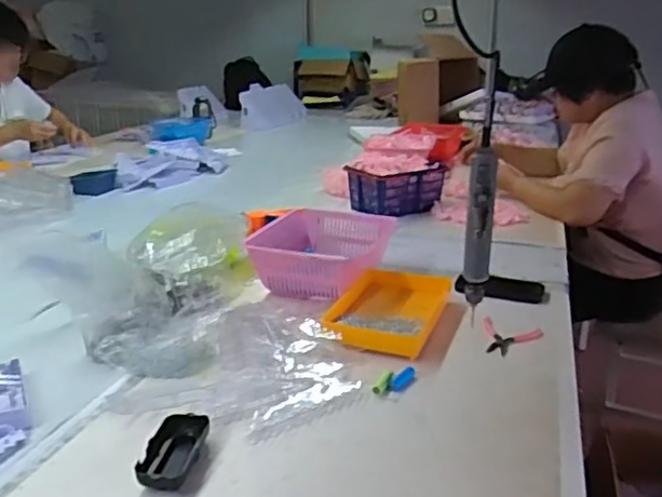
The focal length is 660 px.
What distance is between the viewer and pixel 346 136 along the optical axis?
2.547 m

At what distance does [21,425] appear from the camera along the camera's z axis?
74.2 centimetres

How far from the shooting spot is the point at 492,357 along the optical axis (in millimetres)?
935

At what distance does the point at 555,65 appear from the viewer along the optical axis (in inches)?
62.80

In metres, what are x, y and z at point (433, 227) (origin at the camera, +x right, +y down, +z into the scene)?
(0.242, -0.050, 1.560)

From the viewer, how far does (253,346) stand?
0.892 metres

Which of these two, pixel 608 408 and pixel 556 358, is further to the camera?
pixel 608 408

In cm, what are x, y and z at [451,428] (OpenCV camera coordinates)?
(14.2, 21.1, 77.6)

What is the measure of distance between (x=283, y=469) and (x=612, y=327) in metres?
1.497

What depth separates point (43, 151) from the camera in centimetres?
224.0

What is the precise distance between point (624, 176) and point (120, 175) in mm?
1287

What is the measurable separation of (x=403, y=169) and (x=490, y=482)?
97.7 cm

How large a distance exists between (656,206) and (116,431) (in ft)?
4.287

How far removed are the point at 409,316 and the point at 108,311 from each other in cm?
45.1

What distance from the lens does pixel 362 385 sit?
0.838 meters

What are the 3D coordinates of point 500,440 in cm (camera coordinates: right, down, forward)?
(19.3, 21.8, 75.2)

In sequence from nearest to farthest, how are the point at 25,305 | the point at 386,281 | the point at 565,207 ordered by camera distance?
the point at 25,305, the point at 386,281, the point at 565,207

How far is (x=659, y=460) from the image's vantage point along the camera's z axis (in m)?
1.603

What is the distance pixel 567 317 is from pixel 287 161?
1277mm

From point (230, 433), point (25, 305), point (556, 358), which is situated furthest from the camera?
point (25, 305)

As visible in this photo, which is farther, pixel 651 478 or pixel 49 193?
pixel 49 193

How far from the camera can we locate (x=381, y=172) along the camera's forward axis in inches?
60.33
